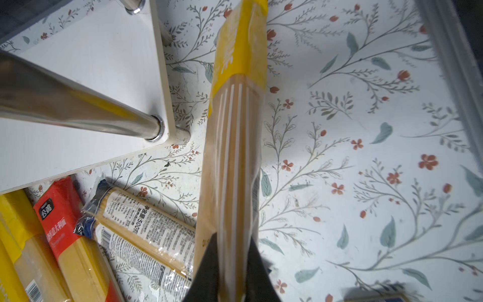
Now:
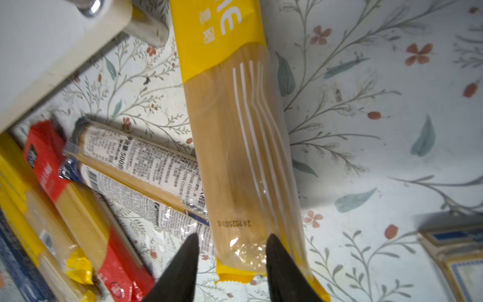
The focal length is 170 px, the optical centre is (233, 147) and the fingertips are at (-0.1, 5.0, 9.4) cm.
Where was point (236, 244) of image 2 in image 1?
out of view
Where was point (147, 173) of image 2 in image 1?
[158, 240]
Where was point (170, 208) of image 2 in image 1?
[174, 271]
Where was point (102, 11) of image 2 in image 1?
[161, 139]
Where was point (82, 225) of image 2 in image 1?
[82, 280]
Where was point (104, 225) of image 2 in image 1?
[104, 280]
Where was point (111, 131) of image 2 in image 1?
[131, 199]
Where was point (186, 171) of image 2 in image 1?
[191, 242]
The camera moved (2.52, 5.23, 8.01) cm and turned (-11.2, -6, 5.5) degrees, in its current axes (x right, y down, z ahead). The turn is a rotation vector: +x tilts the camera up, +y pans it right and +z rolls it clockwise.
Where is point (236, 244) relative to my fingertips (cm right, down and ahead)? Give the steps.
Same point in image 1: out of view, so can't triangulate
Depth by eye ≈ 10.8 cm
Right of the camera ≈ 0.2 cm
Down from the camera ≈ 5.8 cm
From the fingertips = (right, down, depth) - fingertips = (0.2, 5.8, 10.8) - (-0.1, 5.0, 9.4) = (0.3, 0.8, 1.4) cm
Between the fingers? maybe
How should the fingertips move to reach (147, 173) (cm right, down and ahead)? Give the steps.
Same point in image 1: (158, 240)
Lens distortion: small
Corrected for the turn = (158, 240) rotated by (11.2, 6, -5.5) degrees = (190, 203)
Disparity in x = 190 - 147 = 43 px
Pixels from centre = 190 - 233 = -43 px
Depth = (focal length · move right - pixels from centre · move ahead) / disparity = (170 · 2.52 - (-43) · 8.01) / 43 = (428.4 - (-344.43)) / 43 = 772.83 / 43 = 18.0 cm
Right of the camera ≈ -9.1 cm
Down from the camera ≈ 2.6 cm
From the fingertips = (right, down, depth) - fingertips = (-9.1, 2.6, 18.0) - (-0.1, 5.0, 9.4) = (-9.0, -2.4, 8.6) cm
Between the fingers? no
